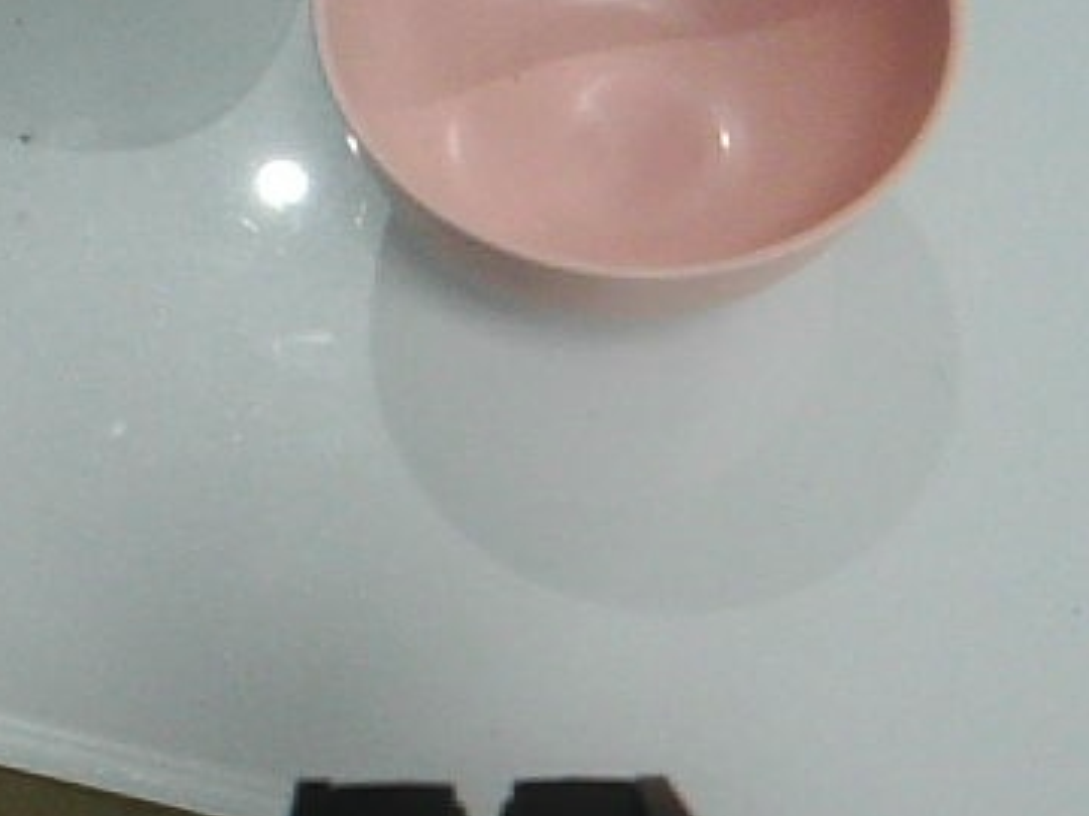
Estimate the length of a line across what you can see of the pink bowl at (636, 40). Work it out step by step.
Actual span ≈ 12.9 cm
Opposite edges: (322, 54), (951, 54)
Apparent span = 951 - 322 = 629 px
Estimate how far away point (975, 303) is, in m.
0.35
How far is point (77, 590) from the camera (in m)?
0.32
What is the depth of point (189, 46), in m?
0.38
